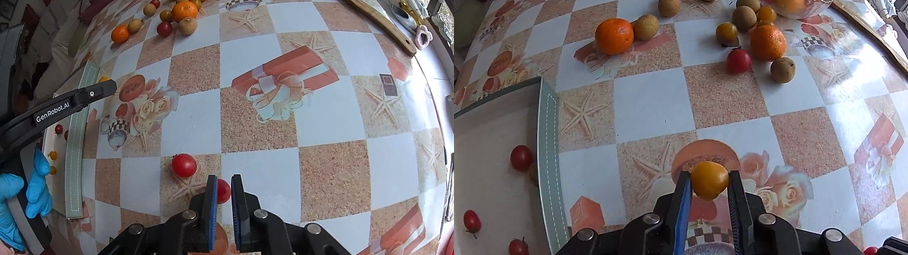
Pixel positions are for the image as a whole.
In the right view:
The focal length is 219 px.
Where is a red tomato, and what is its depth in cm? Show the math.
Pixel: (738, 60)
Endpoints: (738, 48), (738, 74)
Apparent size = 74 - 48 = 26 px
True size ~ 2.4 cm
Distance = focal length * true size / apparent size = 219 * 2.4 / 26 = 20.2 cm
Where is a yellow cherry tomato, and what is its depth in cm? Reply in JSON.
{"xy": [709, 179], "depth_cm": 10.9}
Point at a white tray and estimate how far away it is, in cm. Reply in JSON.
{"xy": [547, 134], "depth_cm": 14.0}
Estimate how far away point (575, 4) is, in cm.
22.7
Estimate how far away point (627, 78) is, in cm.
18.9
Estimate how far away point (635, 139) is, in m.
0.168
